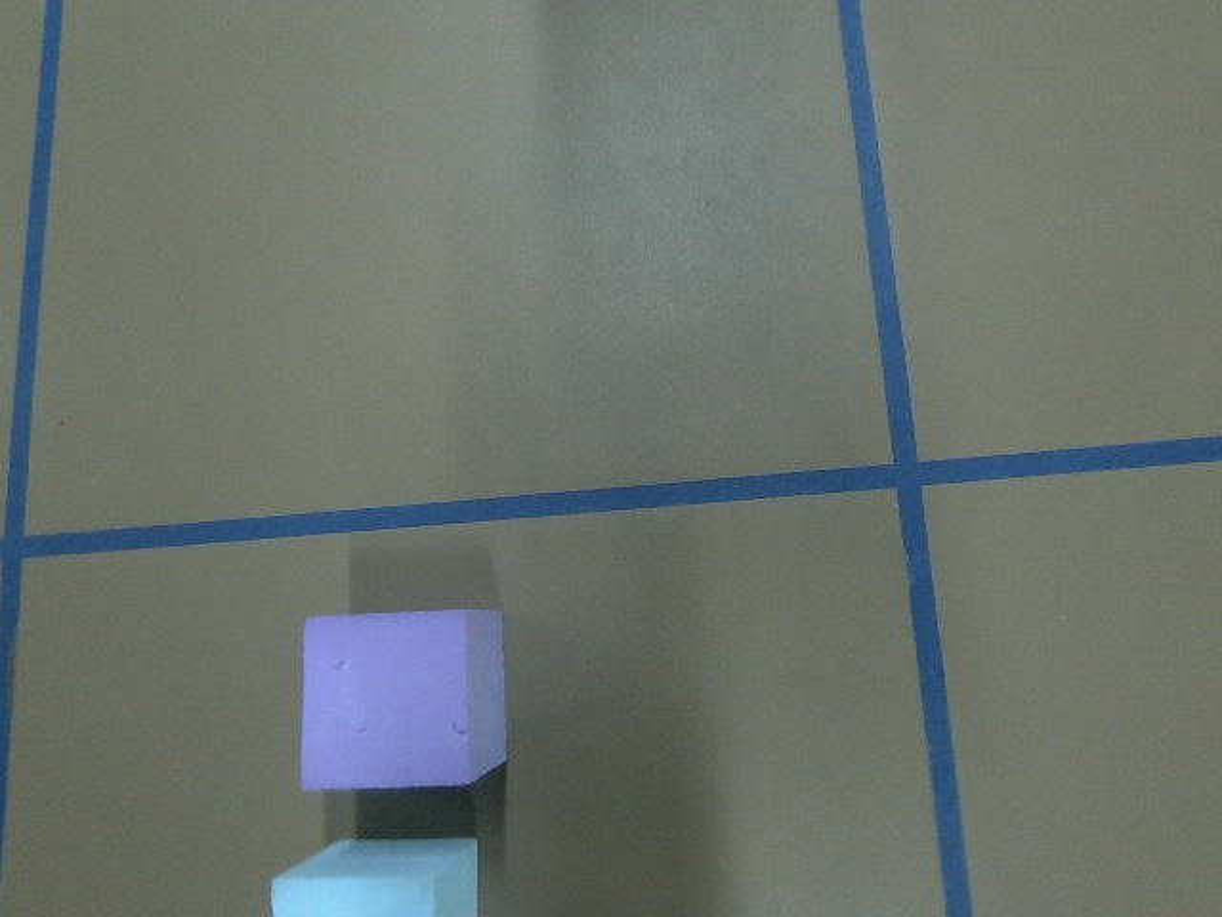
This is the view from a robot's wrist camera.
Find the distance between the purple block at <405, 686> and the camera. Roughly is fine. 314 millimeters
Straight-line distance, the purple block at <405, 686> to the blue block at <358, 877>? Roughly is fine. 67 millimeters
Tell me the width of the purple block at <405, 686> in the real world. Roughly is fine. 76 millimeters
